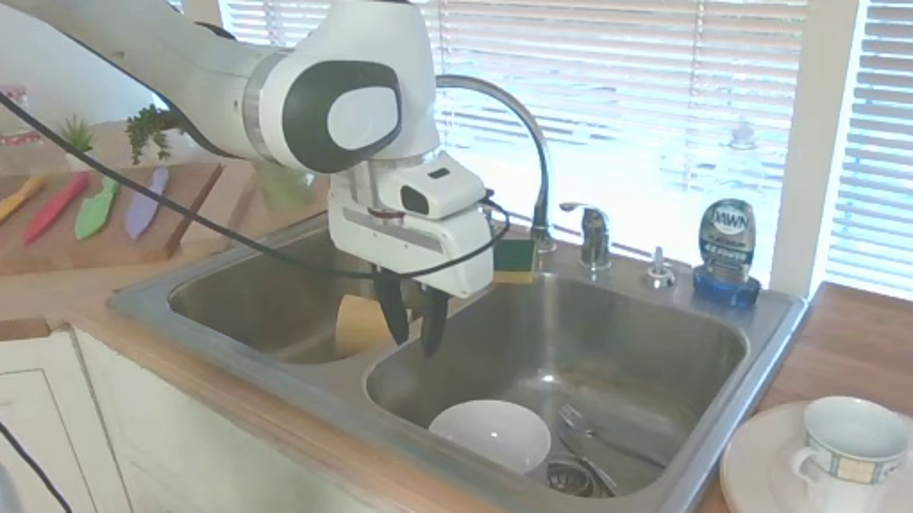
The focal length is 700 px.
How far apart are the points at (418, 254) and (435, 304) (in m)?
0.06
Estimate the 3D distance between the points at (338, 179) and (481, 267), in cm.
19.5
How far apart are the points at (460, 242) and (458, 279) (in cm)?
3.6
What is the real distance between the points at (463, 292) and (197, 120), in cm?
26.0
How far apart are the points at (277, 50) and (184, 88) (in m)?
0.08
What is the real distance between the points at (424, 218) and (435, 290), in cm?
9.1
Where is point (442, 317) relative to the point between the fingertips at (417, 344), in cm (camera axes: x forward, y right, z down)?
-4.2, 3.1, -3.2
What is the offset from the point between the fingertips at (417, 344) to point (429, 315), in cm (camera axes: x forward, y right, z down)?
-5.4, 2.0, -3.4
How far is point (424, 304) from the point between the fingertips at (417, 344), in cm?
7.2
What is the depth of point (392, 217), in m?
0.65
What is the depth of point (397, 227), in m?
0.67
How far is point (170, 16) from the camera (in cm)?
52.3
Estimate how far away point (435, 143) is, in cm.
63.1
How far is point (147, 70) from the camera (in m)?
0.52
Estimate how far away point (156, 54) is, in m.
0.52
